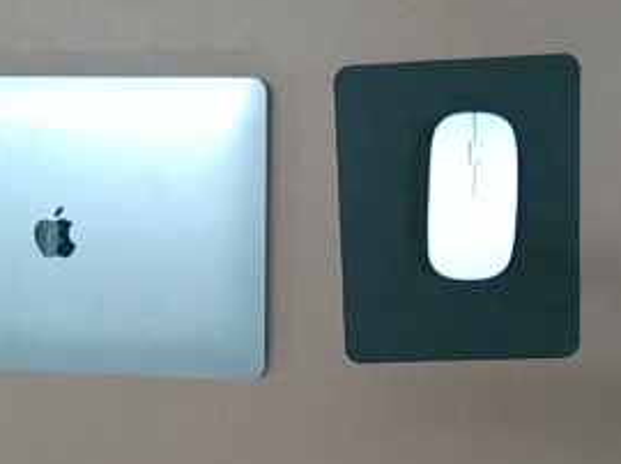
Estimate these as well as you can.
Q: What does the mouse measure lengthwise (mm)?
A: 113 millimetres
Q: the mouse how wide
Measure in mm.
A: 59 millimetres
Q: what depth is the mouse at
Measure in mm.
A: 591 millimetres
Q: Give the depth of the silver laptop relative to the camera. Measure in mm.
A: 637 millimetres
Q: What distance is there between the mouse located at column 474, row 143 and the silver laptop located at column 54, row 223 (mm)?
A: 299 millimetres
